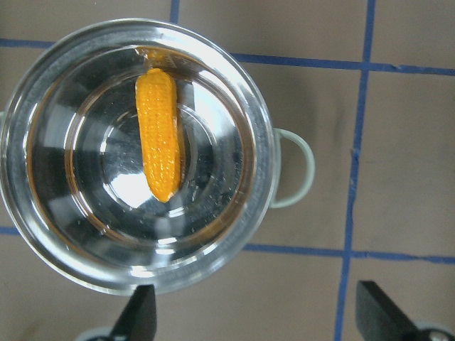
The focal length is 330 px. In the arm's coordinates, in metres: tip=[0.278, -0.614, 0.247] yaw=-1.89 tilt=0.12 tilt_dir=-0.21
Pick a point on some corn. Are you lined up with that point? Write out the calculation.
Corn: at (155, 87)
Spot straight below the gripper: (245, 242)
Error right in the image: about -0.085 m
Error up in the image: about 0.147 m
Image right, in the arm's axes = (cos(yaw), sin(yaw)) = (cos(-1.89), sin(-1.89)) = (-0.314, -0.949)
Image up, in the arm's axes = (-sin(yaw), cos(yaw)) = (0.949, -0.314)
Move = error right * image right + error up * image up = -0.085 * (-0.314, -0.949) + 0.147 * (0.949, -0.314) = (0.166, 0.035) m
Goal = tip + move = (0.278, -0.614) + (0.166, 0.035) = (0.444, -0.579) m
Distance to move = sqrt(0.166^2 + 0.035^2) = 0.170 m
Lined up (within 0.02 m)? 0.170 >= 0.02, so no
